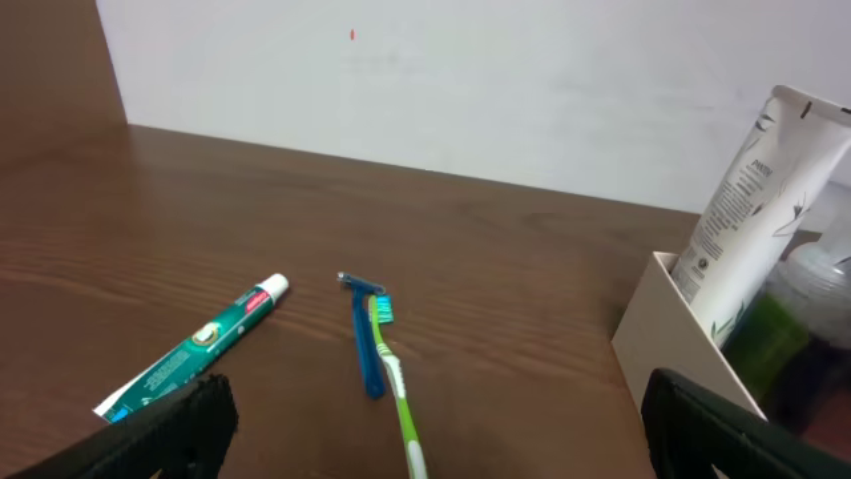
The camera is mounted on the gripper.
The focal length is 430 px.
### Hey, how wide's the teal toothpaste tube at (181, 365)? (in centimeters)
2.3 centimeters

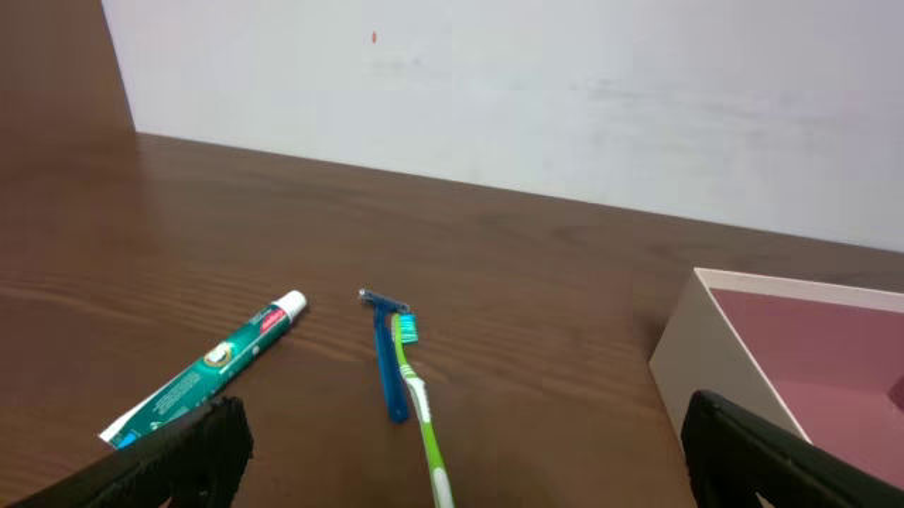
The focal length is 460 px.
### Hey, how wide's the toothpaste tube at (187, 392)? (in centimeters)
2.2 centimeters

